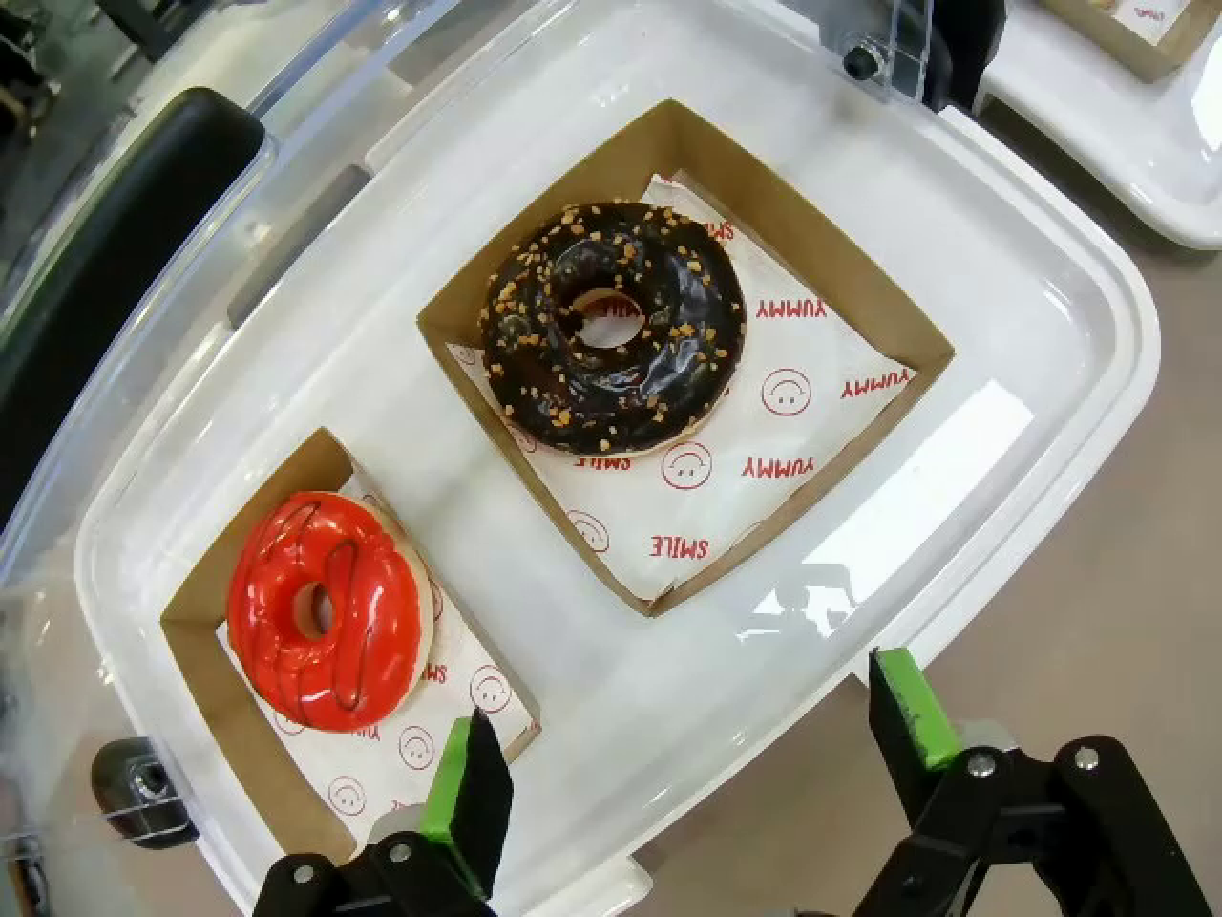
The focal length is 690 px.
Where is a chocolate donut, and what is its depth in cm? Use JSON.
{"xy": [587, 400], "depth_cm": 22.1}
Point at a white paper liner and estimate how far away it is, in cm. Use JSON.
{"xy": [371, 772], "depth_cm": 25.2}
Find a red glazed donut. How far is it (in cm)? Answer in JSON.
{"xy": [337, 679], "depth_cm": 23.0}
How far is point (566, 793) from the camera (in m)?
0.231
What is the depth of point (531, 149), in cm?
27.6
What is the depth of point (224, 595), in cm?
27.7
